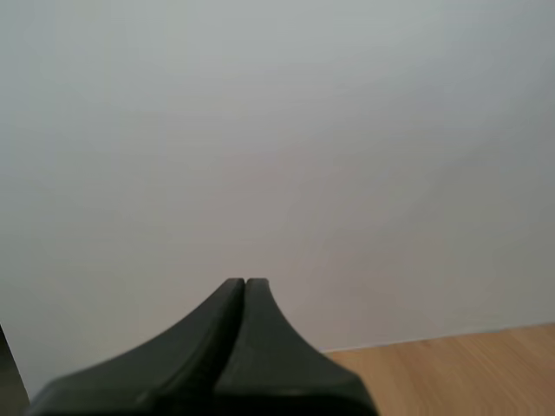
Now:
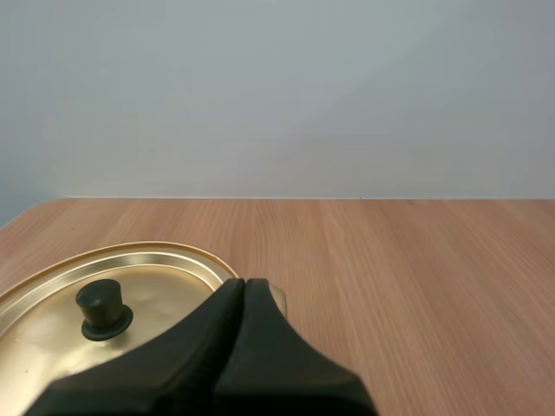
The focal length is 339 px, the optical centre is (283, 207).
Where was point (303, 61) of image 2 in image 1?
[308, 240]
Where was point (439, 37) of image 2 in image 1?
[414, 207]
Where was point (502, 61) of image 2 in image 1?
[472, 217]
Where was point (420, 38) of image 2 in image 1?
[399, 210]
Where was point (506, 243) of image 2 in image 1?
[526, 386]
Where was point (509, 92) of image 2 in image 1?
[486, 238]
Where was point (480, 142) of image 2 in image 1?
[475, 281]
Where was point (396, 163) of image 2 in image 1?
[404, 309]
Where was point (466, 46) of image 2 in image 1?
[439, 210]
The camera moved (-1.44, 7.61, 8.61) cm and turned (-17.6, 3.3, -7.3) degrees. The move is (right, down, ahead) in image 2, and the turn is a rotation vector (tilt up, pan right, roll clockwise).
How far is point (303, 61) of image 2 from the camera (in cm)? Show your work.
In image 1: (308, 240)
Lens distortion: small
Without the rotation = (308, 240) rotated by (17.6, -3.3, 7.3) degrees = (291, 137)
Parallax in y = 137 - 61 = 76 px
Pixels from centre = 137 - 207 = -70 px
Depth = (focal length × move down - pixels from centre × move ahead) / parallax = (339 × 7.61 - (-70) × 8.61) / 76 = (2579.79 - (-602.7)) / 76 = 3182.49 / 76 = 41.9 cm
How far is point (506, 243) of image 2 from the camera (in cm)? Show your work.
In image 1: (526, 386)
Lens distortion: small
Without the rotation = (526, 386) rotated by (17.6, -3.3, 7.3) degrees = (458, 288)
Parallax in x = 458 - 506 = -48 px
Pixels from centre = 458 - 283 = 175 px
Depth = (focal length × move right - pixels from centre × move ahead) / parallax = (339 × (-1.44) - 175 × 8.61) / (-48) = (-488.16 - 1506.75) / (-48) = -1994.91 / (-48) = 41.6 cm
